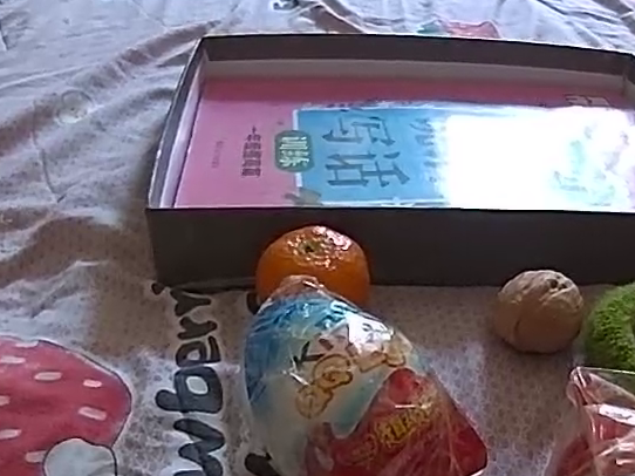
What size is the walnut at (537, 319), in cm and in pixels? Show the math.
True size ≈ 3.0 cm
Edges: (536, 353), (541, 269)
Apparent size = sqrt((541 - 536)^2 + (353 - 269)^2) = 84 px
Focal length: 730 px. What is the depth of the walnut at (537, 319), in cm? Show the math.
Depth = focal length * true size / apparent size = 730 * 3.0 / 84 = 26.1 cm
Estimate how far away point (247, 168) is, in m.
0.360
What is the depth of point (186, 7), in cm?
56.4
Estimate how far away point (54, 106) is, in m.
0.410
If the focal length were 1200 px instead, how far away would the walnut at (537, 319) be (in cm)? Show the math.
Depth = focal length * true size / apparent size = 1200 * 3.0 / 84 = 42.9 cm
